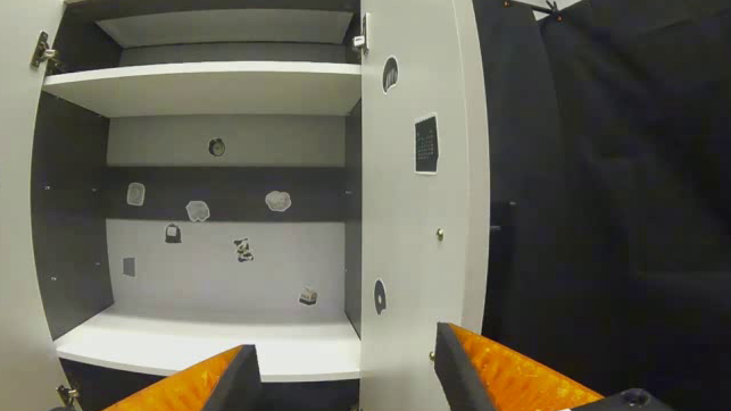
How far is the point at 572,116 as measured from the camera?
0.980 m

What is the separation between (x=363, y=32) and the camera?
41.6cm

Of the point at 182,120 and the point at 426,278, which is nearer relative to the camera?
the point at 426,278

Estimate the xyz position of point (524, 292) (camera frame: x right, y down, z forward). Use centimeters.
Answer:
(45.3, 28.2, 93.9)

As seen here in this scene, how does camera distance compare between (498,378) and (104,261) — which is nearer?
(498,378)

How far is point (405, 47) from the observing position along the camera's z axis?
28.0 centimetres

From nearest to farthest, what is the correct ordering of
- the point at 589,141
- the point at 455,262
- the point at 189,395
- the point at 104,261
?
the point at 189,395, the point at 455,262, the point at 104,261, the point at 589,141

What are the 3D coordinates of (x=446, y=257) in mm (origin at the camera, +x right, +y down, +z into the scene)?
(51, 37, 223)

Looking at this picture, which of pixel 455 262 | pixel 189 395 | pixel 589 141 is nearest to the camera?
pixel 189 395

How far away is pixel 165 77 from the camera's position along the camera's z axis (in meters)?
0.386

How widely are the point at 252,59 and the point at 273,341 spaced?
59.0cm

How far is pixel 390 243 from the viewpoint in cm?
33.4

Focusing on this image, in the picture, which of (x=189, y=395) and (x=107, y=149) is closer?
(x=189, y=395)

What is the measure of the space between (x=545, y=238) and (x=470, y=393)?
0.991 m

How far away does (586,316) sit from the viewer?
94.3 cm

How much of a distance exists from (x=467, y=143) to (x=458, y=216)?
0.156 feet

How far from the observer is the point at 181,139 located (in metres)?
0.629

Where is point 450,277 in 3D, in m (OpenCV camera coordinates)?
(0.053, 0.050, 0.216)

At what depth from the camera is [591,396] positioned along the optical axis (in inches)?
3.12

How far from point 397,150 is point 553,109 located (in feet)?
2.978

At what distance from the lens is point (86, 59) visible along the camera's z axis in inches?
17.05

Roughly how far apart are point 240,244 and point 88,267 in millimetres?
305

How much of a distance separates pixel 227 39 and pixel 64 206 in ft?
1.514
